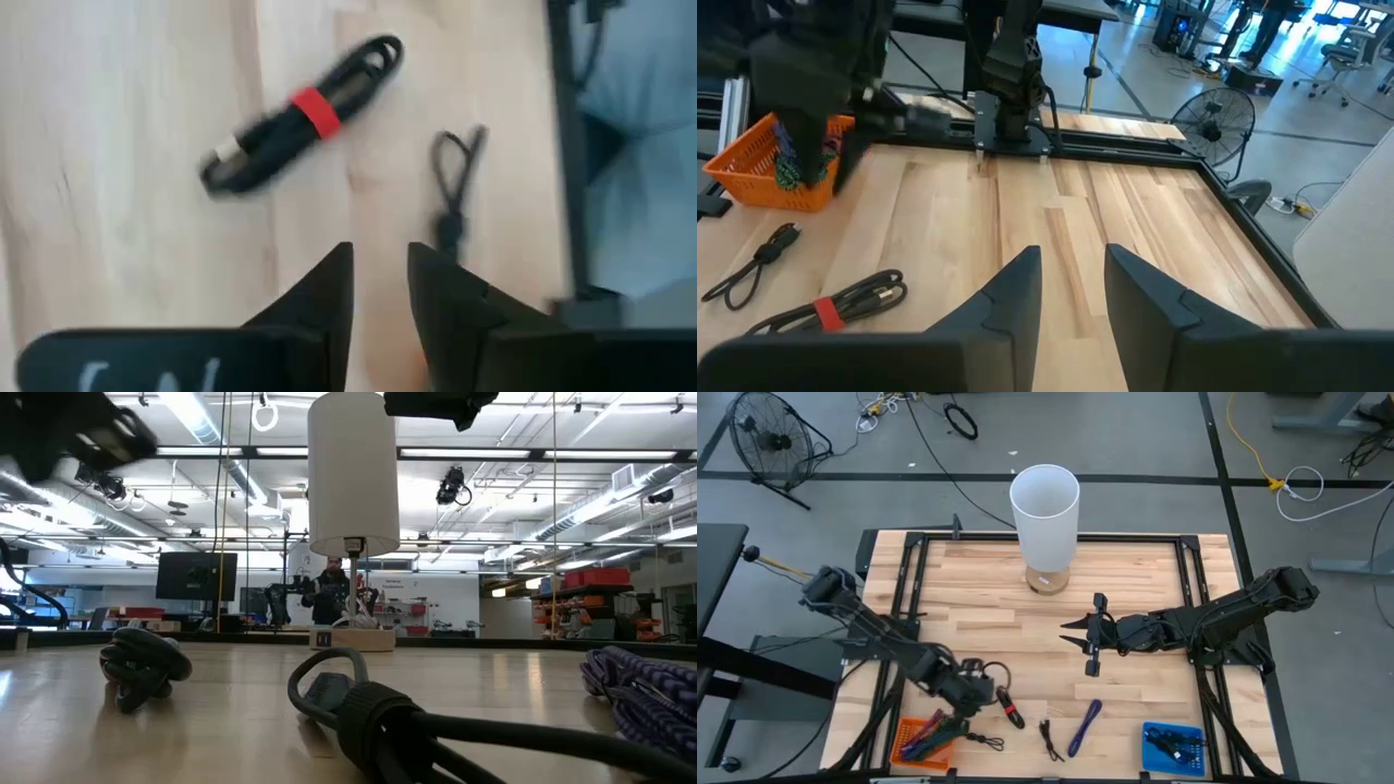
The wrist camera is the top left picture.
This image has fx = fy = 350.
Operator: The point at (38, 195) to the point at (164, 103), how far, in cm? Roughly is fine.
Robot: 8
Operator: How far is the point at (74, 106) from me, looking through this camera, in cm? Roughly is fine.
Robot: 19
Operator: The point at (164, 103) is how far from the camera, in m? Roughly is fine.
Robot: 0.20
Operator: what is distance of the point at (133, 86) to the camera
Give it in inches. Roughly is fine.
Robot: 8
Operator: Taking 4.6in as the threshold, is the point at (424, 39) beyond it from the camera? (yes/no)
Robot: Yes.
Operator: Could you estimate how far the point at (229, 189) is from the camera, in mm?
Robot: 188
